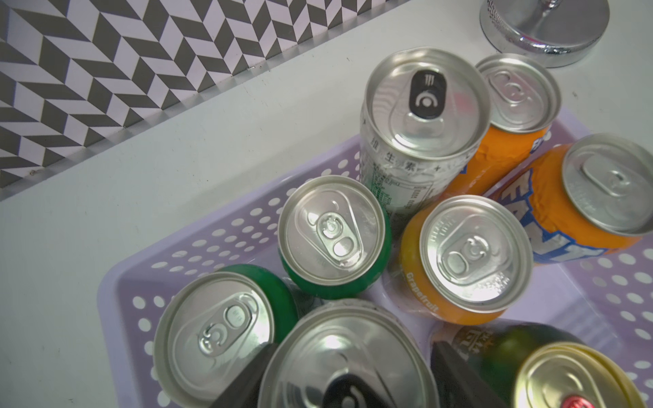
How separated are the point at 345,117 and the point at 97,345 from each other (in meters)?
0.335

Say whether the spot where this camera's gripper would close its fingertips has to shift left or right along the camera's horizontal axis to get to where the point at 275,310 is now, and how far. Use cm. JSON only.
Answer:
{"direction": "left", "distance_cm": 3.4}

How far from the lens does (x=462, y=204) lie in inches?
4.66

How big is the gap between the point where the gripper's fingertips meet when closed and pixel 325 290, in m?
0.027

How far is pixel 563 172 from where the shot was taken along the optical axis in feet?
0.400

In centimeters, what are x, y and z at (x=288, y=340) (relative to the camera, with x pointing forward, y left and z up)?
(7.8, 2.0, -3.9)

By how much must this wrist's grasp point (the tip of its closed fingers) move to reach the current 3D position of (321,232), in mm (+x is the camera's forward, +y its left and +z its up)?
(21, 13, 44)

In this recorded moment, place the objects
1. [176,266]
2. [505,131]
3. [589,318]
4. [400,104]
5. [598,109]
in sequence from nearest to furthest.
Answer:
1. [400,104]
2. [505,131]
3. [176,266]
4. [589,318]
5. [598,109]

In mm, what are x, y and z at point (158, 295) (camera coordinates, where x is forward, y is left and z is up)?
(170, 141, -54)

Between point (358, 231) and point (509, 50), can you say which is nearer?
point (358, 231)

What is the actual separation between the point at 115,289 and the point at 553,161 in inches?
10.85

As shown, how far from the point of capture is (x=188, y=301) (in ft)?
0.349

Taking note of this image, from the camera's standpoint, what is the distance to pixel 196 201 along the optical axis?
25.4 cm

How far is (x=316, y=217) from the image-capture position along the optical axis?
118 mm

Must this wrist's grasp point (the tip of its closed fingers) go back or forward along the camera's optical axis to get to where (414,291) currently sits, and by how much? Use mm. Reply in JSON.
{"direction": "forward", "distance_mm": 27}

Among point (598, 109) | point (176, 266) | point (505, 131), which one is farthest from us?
point (598, 109)

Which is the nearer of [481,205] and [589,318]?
[481,205]

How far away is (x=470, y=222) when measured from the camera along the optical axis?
11.6cm

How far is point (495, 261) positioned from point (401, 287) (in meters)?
0.053

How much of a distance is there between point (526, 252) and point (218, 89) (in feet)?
1.210

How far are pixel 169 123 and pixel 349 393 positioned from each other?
0.355m

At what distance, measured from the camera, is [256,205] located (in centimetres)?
16.7

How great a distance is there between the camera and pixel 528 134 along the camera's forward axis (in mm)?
129

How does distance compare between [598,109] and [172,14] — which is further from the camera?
[598,109]

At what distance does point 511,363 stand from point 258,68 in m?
0.385

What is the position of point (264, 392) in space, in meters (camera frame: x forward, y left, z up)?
(0.070, 0.026, -0.050)

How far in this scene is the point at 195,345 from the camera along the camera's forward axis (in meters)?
0.102
